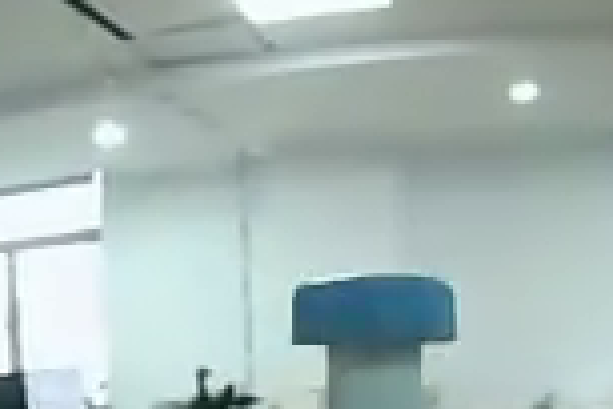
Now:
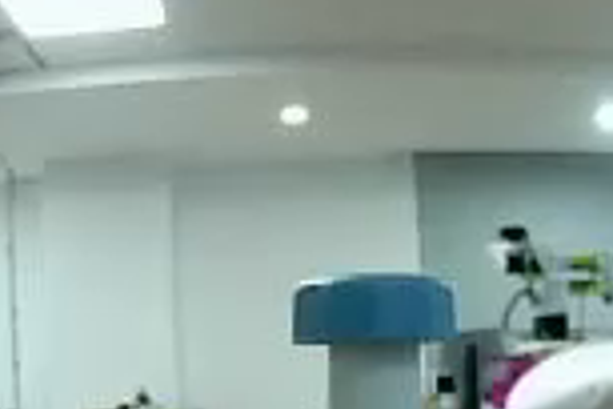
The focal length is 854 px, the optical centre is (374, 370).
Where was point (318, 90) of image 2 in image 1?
[545, 68]
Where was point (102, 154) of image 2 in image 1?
[332, 134]
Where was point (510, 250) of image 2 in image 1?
out of view
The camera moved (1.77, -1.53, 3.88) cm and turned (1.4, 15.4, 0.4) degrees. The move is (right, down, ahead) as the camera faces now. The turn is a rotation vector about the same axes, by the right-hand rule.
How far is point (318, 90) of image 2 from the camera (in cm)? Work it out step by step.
In image 1: (545, 68)
Lens distortion: too large to triangulate
Depth ≈ 407.5 cm
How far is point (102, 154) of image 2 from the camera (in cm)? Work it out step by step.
In image 1: (332, 134)
Lens distortion: too large to triangulate
Depth ≈ 478.4 cm
